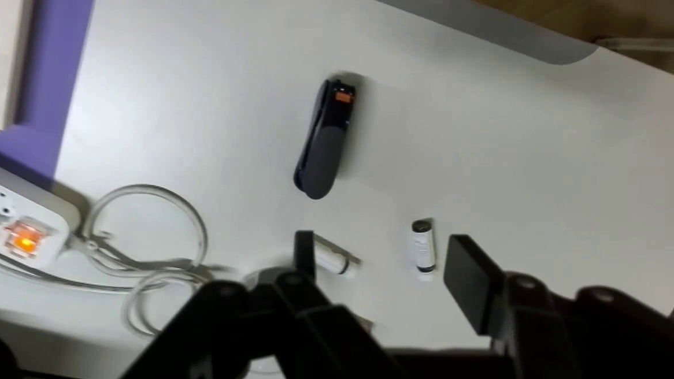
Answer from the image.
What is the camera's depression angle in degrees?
69 deg
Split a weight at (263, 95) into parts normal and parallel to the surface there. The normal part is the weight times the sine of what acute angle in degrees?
90 deg
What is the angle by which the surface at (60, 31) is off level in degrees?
0 deg
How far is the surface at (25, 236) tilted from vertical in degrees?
86 deg
